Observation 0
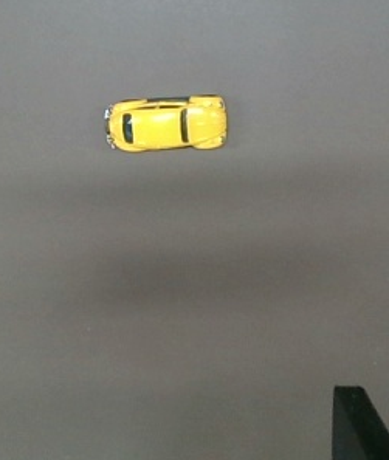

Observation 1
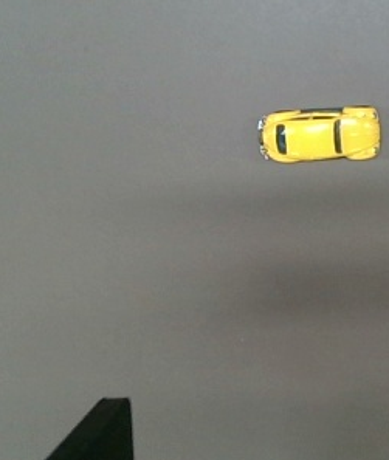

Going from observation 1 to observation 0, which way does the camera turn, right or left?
Right.

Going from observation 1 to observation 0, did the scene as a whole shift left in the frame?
Yes.

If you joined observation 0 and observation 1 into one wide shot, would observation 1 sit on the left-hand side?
Yes.

